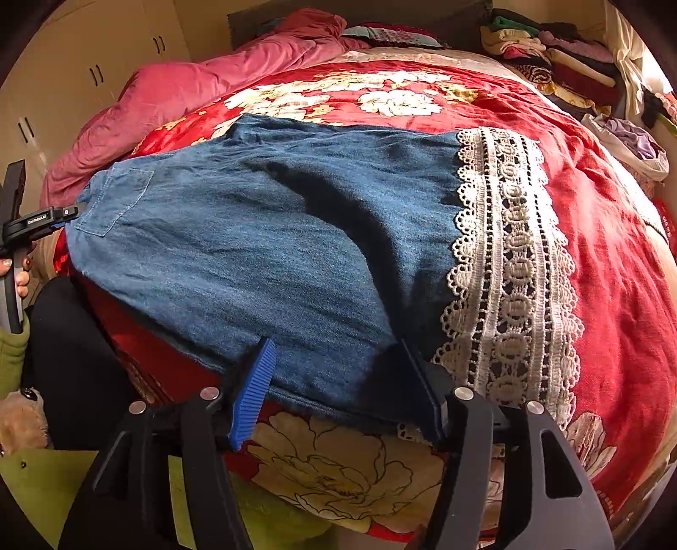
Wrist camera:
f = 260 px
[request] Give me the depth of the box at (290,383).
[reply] This photo doesn't show any box.
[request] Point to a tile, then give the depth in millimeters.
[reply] I'd need a view that shows the tile, and this one doesn't.
[request] What depth does the camera see the pants at (254,237) at?
[reply] Somewhere near 152 mm.
[request] Who is nearer to the camera, the spot at pixel (158,429) or the spot at pixel (240,353)?
[reply] The spot at pixel (158,429) is the nearer one.
